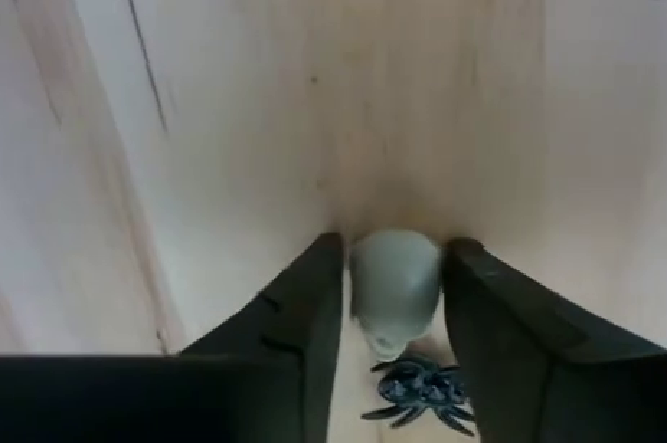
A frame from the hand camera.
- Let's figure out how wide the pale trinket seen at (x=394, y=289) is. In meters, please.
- approx. 0.017 m
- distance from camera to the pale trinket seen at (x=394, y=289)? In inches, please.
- approx. 3.6 in
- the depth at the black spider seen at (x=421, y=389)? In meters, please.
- approx. 0.105 m
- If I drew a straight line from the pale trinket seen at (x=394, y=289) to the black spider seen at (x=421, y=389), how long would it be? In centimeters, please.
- approx. 3.0 cm
